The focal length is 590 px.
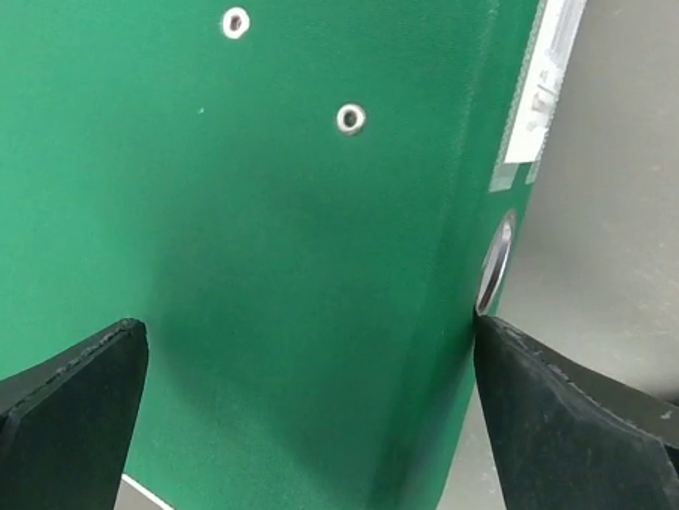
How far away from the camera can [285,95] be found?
0.415 feet

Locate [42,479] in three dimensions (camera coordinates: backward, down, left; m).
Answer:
(-0.091, 0.036, 0.048)

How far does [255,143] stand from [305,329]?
0.143 ft

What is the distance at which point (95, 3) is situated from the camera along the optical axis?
0.143 meters

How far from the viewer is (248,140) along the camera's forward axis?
0.132 m

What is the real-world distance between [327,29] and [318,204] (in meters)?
0.036

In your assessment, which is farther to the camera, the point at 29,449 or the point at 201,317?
the point at 201,317

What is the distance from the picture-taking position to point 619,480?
8.1cm

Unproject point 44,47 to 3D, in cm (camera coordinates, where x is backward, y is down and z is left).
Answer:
(-15.1, -5.6, 7.9)

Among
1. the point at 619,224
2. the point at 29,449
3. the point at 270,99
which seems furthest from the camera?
the point at 619,224

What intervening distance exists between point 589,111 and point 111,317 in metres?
0.148

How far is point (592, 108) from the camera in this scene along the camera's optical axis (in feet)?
0.560

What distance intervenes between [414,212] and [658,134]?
91 mm

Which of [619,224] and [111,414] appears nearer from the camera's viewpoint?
[111,414]

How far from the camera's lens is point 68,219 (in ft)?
0.523

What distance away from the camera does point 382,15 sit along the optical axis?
0.370ft

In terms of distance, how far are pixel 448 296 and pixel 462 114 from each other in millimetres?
36

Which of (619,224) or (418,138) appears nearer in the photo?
(418,138)

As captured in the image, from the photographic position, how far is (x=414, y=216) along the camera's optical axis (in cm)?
11.8

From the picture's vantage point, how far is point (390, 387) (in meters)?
0.127

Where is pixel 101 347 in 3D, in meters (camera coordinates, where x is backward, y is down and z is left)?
(-0.118, 0.019, 0.050)

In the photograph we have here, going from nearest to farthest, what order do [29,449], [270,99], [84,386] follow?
[29,449] < [84,386] < [270,99]
